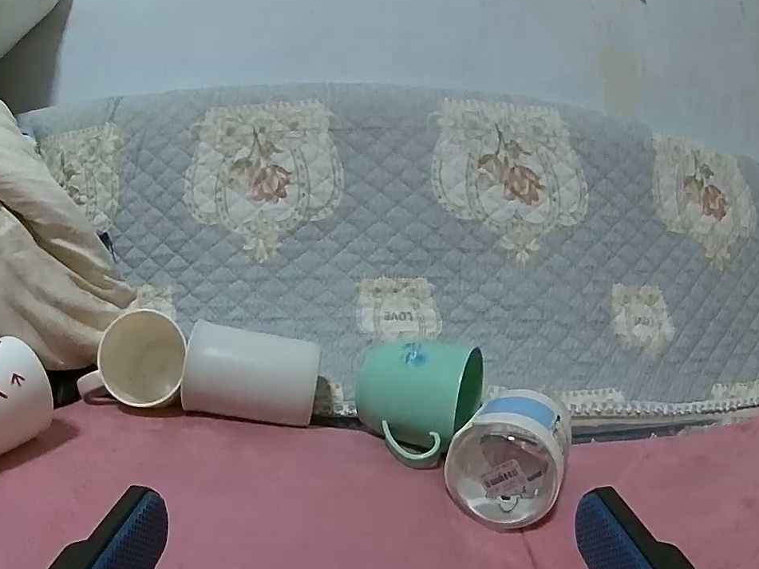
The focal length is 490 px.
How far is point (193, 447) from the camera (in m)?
0.341
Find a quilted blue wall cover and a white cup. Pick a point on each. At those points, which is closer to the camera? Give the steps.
Quilted blue wall cover: pixel (627, 272), depth ≈ 52.5 cm
White cup: pixel (254, 376), depth ≈ 38.7 cm
Compare the depths: 38.7 < 52.5
Closer to the camera: white cup
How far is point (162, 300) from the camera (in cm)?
53.3
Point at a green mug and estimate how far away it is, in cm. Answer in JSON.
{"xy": [419, 390], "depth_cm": 37.3}
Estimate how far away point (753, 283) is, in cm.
51.9
